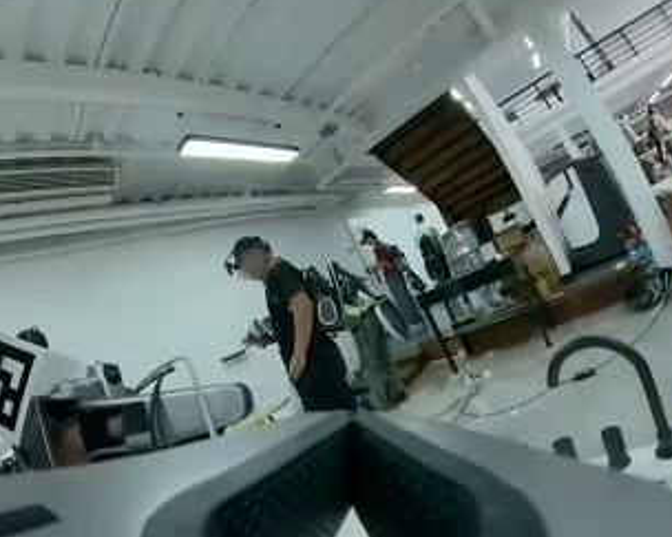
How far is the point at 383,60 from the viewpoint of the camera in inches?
83.56

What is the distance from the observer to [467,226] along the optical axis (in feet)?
12.615

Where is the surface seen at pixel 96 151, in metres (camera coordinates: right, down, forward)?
(-1.584, -0.747, 1.864)

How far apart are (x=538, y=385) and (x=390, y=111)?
106.13 inches

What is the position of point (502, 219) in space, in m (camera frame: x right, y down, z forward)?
(1.842, -0.526, 3.409)

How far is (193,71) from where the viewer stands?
1.793 meters

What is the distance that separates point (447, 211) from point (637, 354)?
14.043 ft

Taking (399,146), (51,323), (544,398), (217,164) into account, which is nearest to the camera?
(544,398)

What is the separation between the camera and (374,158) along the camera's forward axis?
4034 mm

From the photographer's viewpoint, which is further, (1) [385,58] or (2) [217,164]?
(2) [217,164]

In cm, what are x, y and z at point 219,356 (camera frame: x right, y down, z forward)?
(-107.3, 82.3, 298.2)

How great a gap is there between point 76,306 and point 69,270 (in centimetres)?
30.6

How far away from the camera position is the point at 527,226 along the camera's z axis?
10.508ft

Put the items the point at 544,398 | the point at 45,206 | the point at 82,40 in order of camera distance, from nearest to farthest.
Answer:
the point at 82,40 → the point at 544,398 → the point at 45,206

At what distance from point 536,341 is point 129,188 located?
12.044 feet

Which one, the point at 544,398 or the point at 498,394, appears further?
the point at 498,394

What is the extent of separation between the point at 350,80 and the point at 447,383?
8.801 feet

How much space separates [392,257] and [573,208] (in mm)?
2299

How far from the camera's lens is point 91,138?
186.9cm

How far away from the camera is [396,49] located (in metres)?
2.057

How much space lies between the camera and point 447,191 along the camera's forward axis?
4229mm

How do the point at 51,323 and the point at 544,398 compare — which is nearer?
the point at 544,398

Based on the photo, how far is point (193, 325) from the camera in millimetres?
2928
